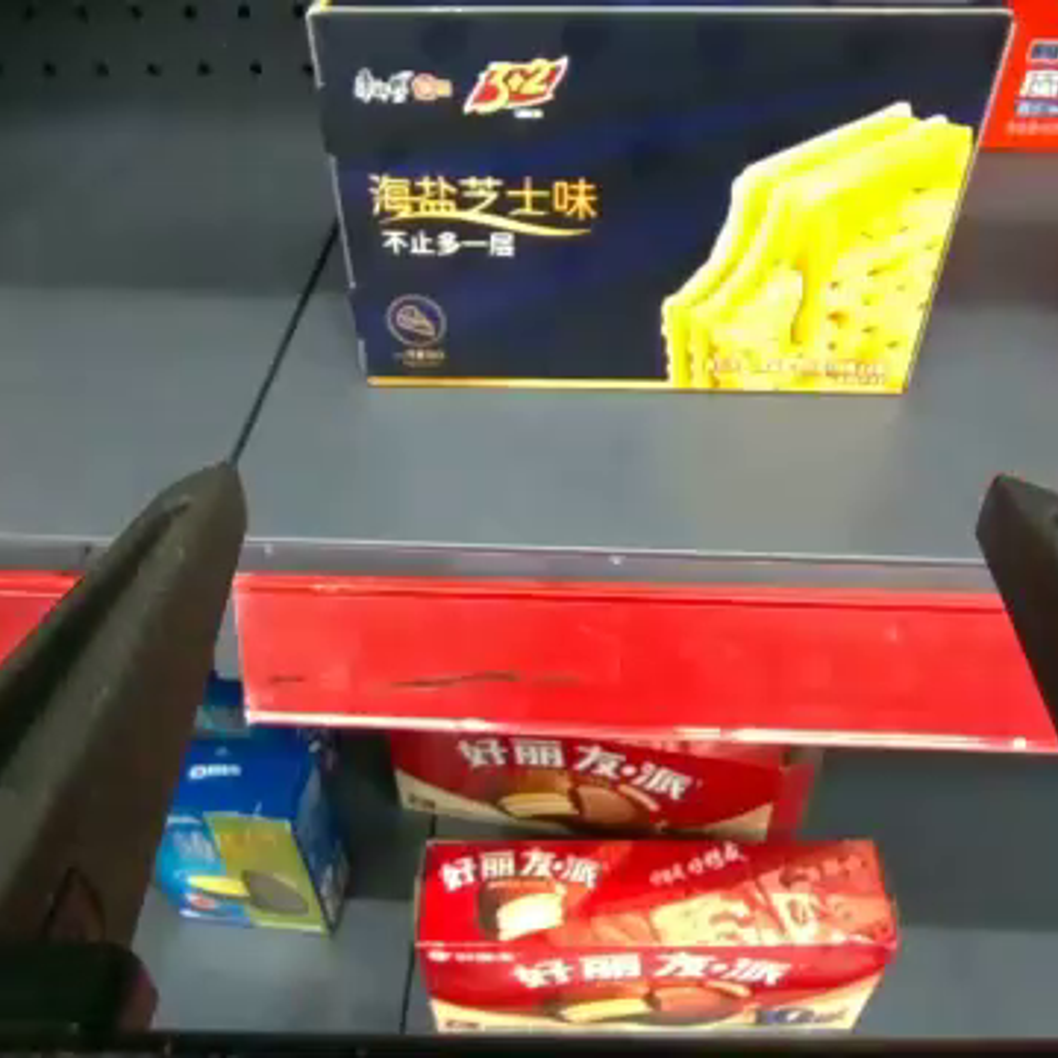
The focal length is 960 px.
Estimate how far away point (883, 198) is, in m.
0.253
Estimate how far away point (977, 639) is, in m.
0.238
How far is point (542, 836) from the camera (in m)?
0.609
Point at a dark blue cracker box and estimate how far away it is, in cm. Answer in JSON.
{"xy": [662, 192], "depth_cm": 25.5}
